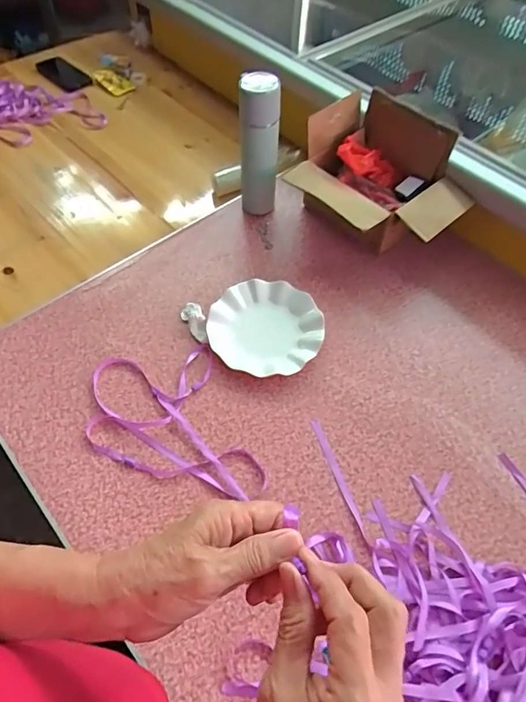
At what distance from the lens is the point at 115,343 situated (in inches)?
29.19

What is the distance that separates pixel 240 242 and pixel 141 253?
0.186 metres

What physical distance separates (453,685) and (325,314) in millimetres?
516

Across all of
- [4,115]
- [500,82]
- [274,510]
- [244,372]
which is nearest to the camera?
[274,510]

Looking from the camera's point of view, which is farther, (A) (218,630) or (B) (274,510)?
(A) (218,630)

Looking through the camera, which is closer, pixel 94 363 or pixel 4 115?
pixel 94 363

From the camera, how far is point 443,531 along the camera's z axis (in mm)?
588

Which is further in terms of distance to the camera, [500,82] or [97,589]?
[500,82]

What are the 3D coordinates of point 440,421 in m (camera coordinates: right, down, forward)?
(0.261, 0.104, 0.674)

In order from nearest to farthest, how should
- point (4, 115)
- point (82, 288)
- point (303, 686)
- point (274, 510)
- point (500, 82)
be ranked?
point (303, 686) < point (274, 510) < point (82, 288) < point (4, 115) < point (500, 82)

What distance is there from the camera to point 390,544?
0.579 meters

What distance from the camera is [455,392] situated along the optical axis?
70.1cm

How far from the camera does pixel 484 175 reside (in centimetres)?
76.7

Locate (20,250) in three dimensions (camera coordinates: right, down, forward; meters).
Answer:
(-0.466, -0.193, 0.881)

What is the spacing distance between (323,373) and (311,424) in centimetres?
8.9

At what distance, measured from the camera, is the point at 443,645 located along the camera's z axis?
1.671 feet

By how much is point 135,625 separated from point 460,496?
49.2 centimetres

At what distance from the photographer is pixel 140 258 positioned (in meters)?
0.836

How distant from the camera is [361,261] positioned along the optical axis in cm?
83.3

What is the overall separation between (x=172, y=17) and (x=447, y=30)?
3.607 ft

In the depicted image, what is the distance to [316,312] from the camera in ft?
2.458

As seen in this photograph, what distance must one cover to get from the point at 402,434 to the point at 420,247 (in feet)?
1.225

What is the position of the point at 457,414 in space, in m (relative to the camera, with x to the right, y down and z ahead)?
(0.289, 0.094, 0.681)
